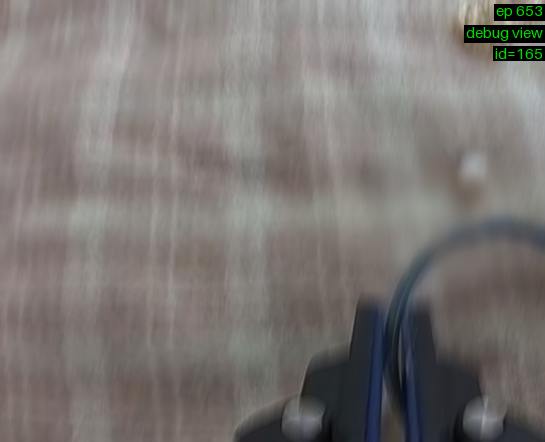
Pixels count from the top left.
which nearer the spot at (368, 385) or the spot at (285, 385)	The spot at (368, 385).
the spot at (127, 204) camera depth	5.9 inches.
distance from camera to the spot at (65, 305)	5.6 inches.
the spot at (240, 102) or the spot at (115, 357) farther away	The spot at (240, 102).
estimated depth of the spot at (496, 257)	5.4 inches.
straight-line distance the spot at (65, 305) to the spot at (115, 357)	0.9 inches.
